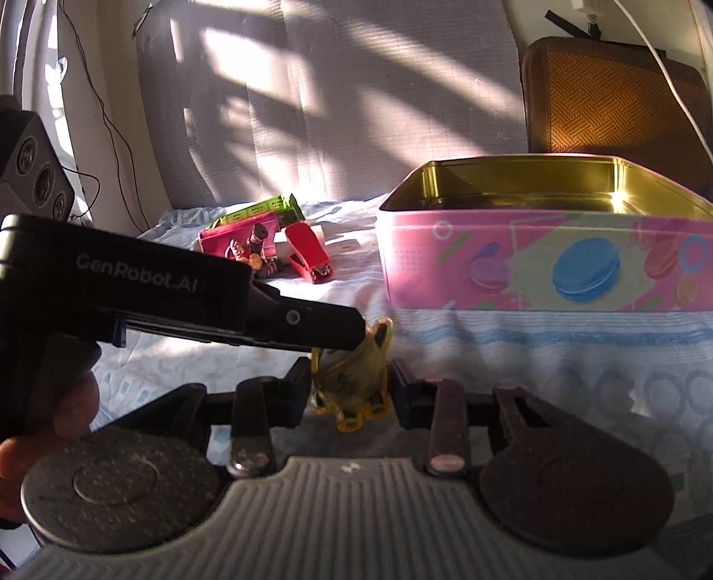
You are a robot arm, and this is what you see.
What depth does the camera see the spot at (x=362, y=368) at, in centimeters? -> 12.5
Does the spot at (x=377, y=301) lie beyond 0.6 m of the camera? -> Nope
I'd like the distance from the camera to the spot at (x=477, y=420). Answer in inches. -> 3.3
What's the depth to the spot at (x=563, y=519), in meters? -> 0.035
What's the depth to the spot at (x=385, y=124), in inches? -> 19.2
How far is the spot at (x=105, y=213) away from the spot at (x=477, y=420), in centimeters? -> 95.4
